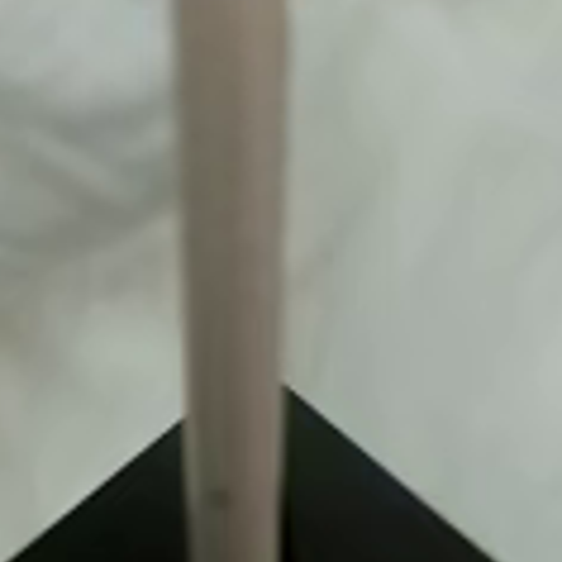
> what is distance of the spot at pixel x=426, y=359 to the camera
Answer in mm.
That's 325 mm.
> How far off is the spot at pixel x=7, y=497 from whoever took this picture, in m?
It's roughly 0.301 m from the lens.
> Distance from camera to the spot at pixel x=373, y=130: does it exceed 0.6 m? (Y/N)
N.
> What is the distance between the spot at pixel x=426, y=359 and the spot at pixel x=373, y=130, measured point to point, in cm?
Estimated: 6.6 cm.
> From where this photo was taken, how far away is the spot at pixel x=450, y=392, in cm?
It's 32.6 cm away.
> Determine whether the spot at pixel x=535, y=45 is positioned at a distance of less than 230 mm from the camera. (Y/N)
N.
